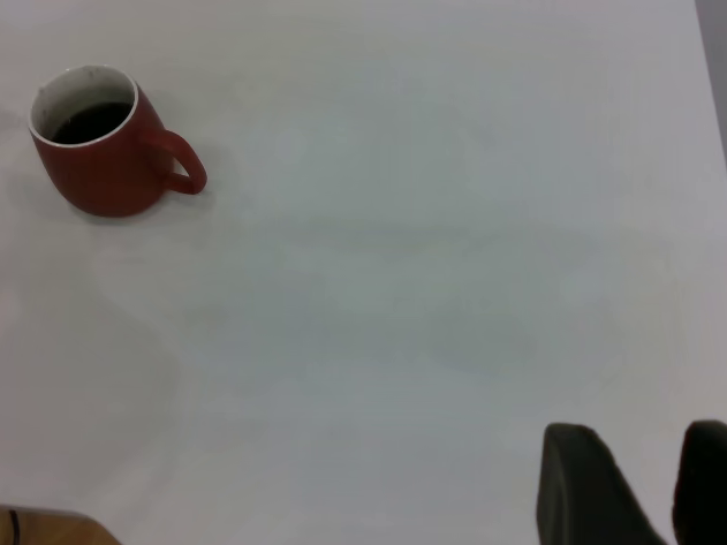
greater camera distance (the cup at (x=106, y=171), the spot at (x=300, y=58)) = The spot at (x=300, y=58)
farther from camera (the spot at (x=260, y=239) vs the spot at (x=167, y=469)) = The spot at (x=260, y=239)
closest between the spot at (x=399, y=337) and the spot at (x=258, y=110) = The spot at (x=399, y=337)
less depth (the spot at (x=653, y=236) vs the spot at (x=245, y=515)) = The spot at (x=245, y=515)
